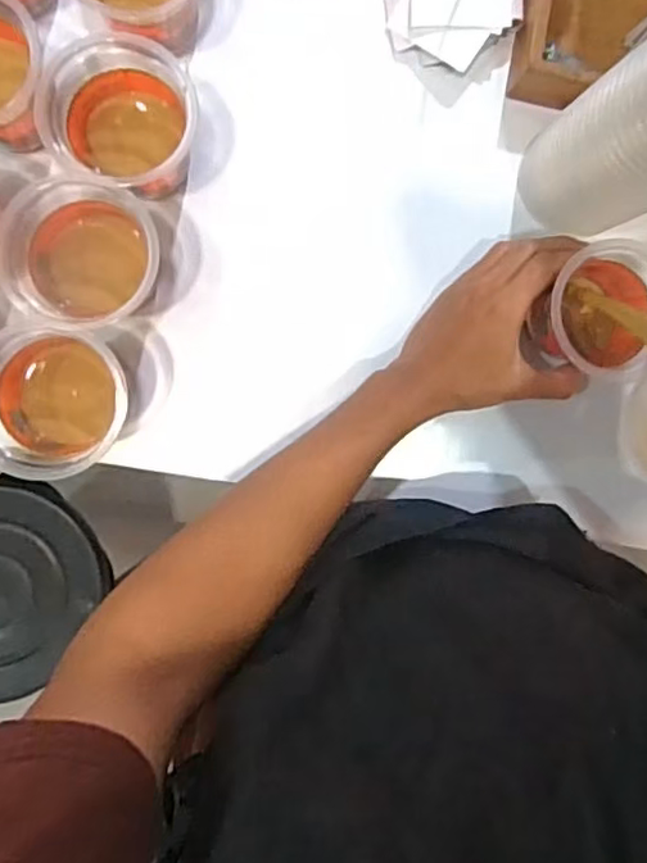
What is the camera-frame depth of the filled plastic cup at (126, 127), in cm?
48.5
